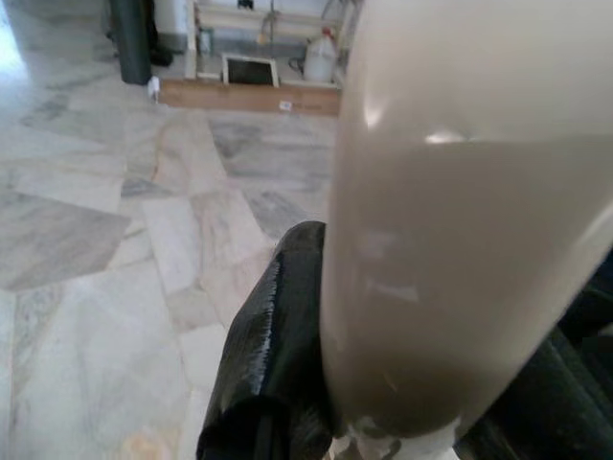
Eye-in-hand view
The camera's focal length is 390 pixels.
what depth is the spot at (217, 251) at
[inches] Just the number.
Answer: 42.0
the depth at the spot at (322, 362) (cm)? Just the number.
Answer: 6.1
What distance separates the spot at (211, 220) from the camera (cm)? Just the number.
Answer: 114.8
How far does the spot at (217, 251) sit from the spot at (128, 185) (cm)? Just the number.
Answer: 38.7
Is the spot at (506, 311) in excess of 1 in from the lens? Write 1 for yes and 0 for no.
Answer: 1
